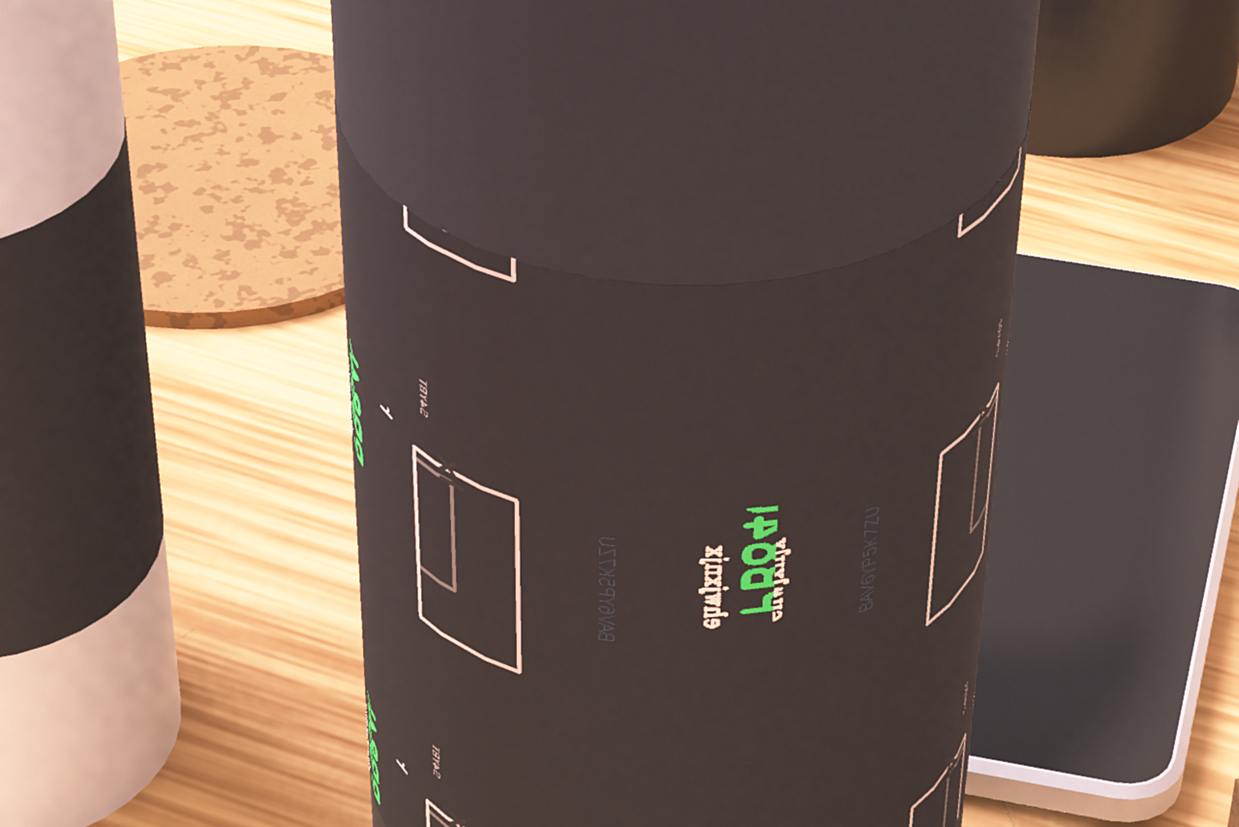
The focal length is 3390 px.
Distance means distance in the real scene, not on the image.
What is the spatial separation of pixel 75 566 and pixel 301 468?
0.354 feet

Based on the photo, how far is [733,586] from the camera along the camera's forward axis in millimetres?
424

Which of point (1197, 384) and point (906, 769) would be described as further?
point (1197, 384)

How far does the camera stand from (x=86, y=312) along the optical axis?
491 mm

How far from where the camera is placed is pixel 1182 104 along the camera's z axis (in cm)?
70.1

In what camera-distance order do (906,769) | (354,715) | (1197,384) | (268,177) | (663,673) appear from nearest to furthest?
1. (663,673)
2. (906,769)
3. (354,715)
4. (1197,384)
5. (268,177)

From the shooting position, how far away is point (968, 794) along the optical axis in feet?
1.808

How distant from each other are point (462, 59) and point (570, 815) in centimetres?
11.4

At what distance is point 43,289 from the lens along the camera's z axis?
482 mm

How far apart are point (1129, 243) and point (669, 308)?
29.6 cm

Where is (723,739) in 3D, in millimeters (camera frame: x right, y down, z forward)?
(14, 42, 440)

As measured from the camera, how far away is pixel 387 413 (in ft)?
1.422

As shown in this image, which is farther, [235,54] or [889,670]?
[235,54]

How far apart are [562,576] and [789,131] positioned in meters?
0.072

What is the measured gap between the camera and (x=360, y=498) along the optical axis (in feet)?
1.497

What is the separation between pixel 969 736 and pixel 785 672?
0.057m

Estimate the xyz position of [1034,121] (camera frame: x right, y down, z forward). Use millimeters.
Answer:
(85, -60, 697)

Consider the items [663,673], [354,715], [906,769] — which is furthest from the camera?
[354,715]

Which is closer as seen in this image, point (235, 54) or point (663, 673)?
point (663, 673)

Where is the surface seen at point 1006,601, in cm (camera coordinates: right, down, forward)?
(6.6, 3.2, 57.7)

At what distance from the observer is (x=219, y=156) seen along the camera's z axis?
69.2 centimetres

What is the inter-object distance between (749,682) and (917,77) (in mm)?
88

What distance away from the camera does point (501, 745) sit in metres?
0.449
